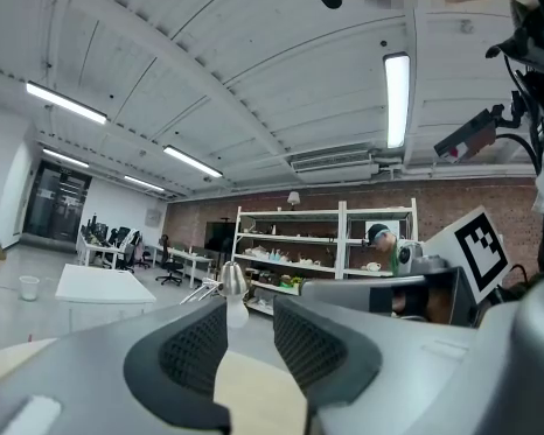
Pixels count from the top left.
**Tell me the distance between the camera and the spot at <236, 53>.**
That's 124 cm.

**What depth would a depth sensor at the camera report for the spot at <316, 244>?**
Around 315 cm.

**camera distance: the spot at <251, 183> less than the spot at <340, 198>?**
No.

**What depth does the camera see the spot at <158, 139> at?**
Roughly 268 cm.

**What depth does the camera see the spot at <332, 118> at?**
Roughly 203 cm.

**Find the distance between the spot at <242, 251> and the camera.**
It's roughly 382 cm from the lens.

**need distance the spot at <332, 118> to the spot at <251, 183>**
Roughly 278 cm.

